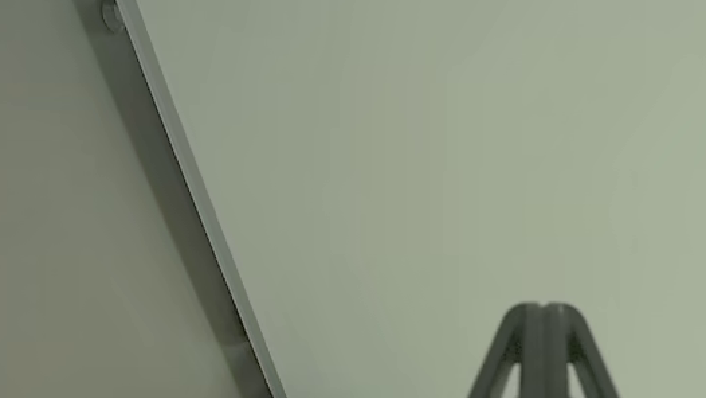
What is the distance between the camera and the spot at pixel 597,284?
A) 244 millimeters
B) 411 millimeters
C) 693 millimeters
C)
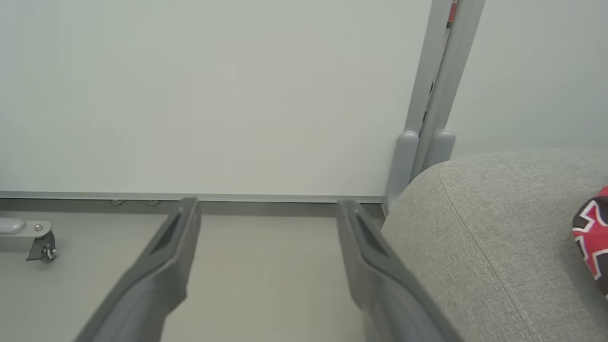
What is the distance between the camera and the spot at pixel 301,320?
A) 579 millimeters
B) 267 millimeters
A)
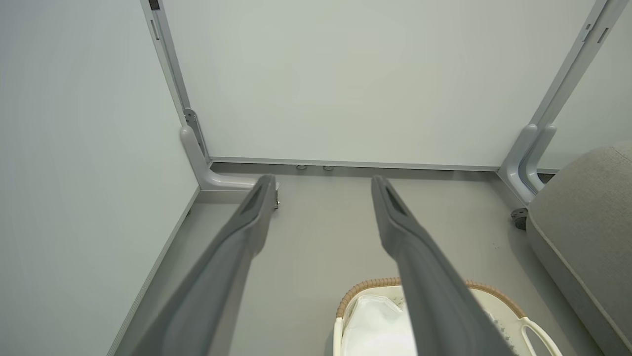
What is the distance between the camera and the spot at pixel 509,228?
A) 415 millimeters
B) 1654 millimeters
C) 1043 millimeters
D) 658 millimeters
D)
